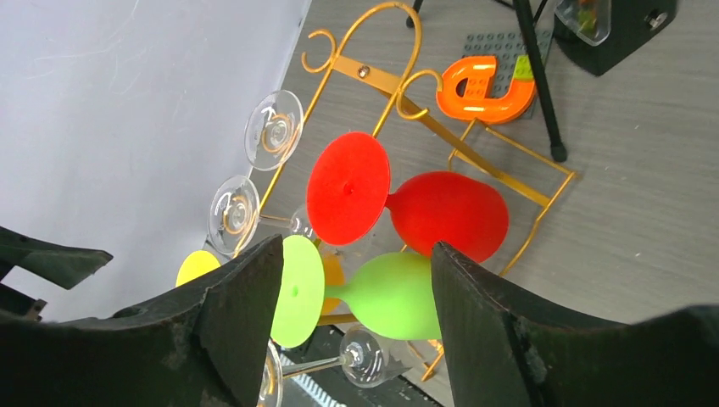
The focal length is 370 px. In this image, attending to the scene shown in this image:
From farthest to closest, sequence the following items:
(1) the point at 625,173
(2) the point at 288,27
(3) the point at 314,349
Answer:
1. (2) the point at 288,27
2. (3) the point at 314,349
3. (1) the point at 625,173

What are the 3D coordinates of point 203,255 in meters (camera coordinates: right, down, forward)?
(-0.141, 0.046, 0.328)

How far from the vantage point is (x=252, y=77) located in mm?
857

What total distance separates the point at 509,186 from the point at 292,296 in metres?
0.331

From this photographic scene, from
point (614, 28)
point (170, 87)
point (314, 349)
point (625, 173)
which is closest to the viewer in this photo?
point (614, 28)

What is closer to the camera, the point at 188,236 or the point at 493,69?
the point at 493,69

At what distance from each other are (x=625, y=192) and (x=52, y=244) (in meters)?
0.627

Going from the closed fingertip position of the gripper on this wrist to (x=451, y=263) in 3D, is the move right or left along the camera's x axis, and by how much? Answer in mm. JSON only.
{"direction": "right", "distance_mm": 31}

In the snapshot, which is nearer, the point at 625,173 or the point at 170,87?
the point at 625,173

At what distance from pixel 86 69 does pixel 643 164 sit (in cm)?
85.1

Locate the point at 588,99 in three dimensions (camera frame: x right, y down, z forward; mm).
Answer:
(295, -137, 473)

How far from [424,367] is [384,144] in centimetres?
36.7

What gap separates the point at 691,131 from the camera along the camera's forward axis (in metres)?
0.407

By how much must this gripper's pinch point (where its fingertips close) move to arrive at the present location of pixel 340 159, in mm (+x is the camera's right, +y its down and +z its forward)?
(-11, -47, 99)

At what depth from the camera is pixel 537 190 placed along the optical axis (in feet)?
1.611

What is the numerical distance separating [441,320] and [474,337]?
0.038 m

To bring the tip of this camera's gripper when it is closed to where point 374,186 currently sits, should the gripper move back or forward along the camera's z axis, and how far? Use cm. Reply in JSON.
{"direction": "forward", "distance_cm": 7.5}

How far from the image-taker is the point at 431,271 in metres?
0.145

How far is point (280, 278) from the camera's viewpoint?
0.146m

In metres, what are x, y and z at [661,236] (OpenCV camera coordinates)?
(0.338, 0.036, 0.408)

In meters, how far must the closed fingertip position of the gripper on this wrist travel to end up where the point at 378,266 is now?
0.168

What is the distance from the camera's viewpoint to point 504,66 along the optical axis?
1.737 feet

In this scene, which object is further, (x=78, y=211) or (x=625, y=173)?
(x=78, y=211)

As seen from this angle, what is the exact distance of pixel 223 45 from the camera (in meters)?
0.784

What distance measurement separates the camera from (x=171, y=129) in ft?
2.503

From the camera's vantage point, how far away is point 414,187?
288 millimetres

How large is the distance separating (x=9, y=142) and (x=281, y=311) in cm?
63.1
